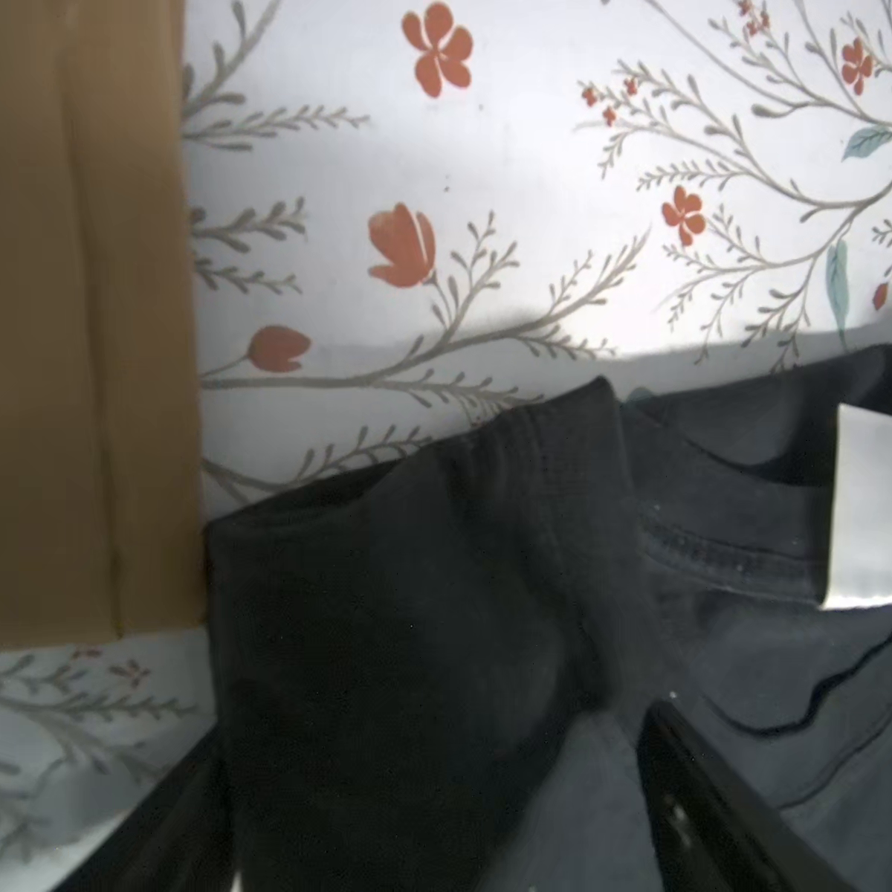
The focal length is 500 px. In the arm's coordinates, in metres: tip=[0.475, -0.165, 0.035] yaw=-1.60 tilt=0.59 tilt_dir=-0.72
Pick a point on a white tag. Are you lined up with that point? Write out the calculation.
White tag: pixel (885, 540)
Spot straight below the gripper: (410, 691)
Offset right in the image ≈ 0.114 m
Offset up in the image ≈ 0.027 m
Image right, in the arm's axes = (cos(yaw), sin(yaw)) = (cos(-1.60), sin(-1.60)) = (-0.029, -1.000)
Image up, in the arm's axes = (-sin(yaw), cos(yaw)) = (1.000, -0.029)
Move = offset right × image right + offset up × image up = 0.114 × (-0.029, -1.000) + 0.027 × (1.000, -0.029) = (0.024, -0.115) m
Target = tip + move = (0.475, -0.165) + (0.024, -0.115) = (0.499, -0.280) m
Distance to move = √(0.024² + (-0.115)²) = 0.117 m
Lined up (within 0.02 m)? 0.117 ≥ 0.02, so no
